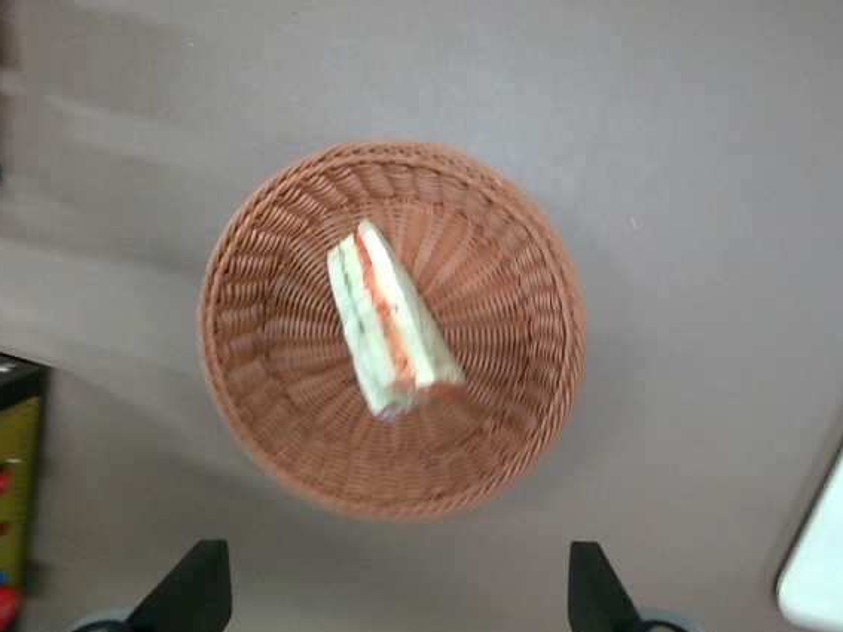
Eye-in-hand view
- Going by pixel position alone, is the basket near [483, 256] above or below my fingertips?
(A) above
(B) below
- (A)
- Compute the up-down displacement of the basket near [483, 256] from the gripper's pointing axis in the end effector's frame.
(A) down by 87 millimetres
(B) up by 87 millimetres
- (B)
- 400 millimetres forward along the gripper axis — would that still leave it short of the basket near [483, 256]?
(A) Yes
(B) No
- (B)
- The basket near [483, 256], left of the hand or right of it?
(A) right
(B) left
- (A)
